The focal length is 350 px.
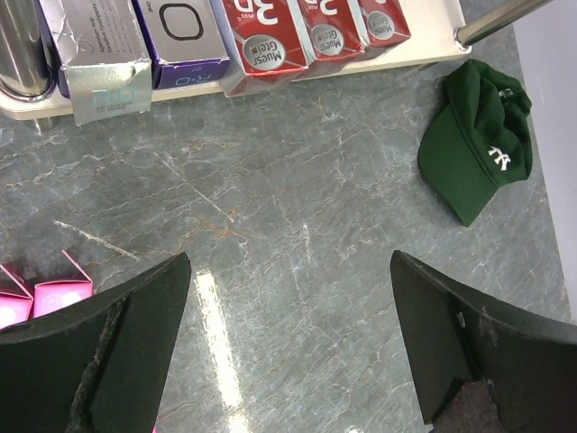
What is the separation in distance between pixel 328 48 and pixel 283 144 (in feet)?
0.369

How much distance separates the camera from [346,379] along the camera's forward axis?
381 mm

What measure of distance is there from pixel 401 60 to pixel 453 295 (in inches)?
13.77

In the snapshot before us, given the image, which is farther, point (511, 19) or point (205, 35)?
point (511, 19)

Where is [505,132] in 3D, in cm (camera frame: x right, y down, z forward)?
(28.9, -11.7, 47.7)

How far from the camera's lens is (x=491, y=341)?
0.073 m

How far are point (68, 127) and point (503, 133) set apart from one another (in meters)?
0.506

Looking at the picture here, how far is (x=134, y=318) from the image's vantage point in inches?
3.87

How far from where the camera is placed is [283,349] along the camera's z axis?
0.347m

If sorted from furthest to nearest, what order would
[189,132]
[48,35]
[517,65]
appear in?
[517,65]
[189,132]
[48,35]

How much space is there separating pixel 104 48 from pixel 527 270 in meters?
0.664

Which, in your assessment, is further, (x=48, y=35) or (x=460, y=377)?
(x=48, y=35)

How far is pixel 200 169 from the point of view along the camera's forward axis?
323 millimetres

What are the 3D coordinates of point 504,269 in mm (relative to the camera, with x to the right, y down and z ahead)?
(334, 81, 554)

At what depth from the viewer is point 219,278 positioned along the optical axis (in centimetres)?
32.2

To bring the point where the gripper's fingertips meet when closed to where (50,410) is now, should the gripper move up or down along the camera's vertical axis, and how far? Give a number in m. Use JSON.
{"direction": "down", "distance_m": 0.018}

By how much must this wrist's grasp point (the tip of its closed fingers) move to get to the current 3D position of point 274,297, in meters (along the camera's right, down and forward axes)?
(-0.017, 0.059, 0.199)

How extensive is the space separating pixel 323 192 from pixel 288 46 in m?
0.167

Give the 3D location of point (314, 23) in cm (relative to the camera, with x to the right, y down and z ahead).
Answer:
(1.6, -15.4, 27.7)

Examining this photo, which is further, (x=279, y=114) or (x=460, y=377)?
(x=279, y=114)

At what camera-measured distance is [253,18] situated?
24.8cm

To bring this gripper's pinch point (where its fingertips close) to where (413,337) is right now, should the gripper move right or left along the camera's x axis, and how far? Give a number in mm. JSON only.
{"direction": "right", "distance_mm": 43}

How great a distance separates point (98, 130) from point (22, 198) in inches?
2.96

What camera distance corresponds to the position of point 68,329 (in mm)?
74

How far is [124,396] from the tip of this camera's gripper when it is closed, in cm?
7.7

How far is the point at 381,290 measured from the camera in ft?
1.374

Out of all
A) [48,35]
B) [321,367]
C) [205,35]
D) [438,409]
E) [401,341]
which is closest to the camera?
[438,409]
